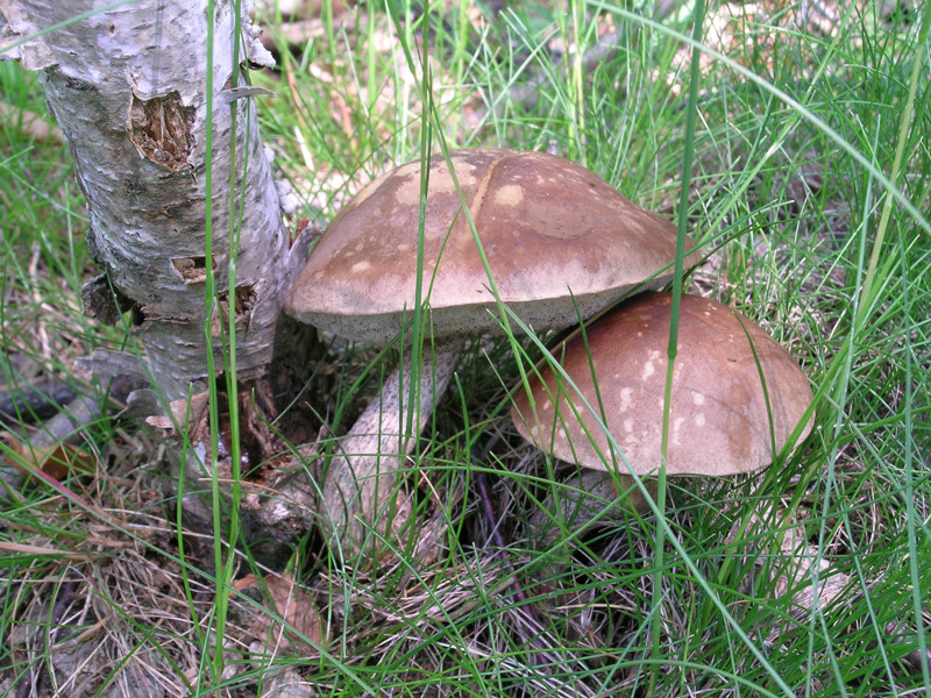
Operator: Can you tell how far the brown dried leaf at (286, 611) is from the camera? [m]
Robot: 0.275 m
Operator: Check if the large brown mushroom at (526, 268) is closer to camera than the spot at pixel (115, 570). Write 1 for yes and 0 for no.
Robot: 1
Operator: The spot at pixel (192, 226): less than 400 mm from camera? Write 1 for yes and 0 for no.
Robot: 1
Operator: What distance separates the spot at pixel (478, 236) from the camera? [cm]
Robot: 23.7 cm
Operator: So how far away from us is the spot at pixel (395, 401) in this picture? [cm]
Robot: 28.3 cm
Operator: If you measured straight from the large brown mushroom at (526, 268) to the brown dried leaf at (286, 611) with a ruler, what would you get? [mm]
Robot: 129 mm
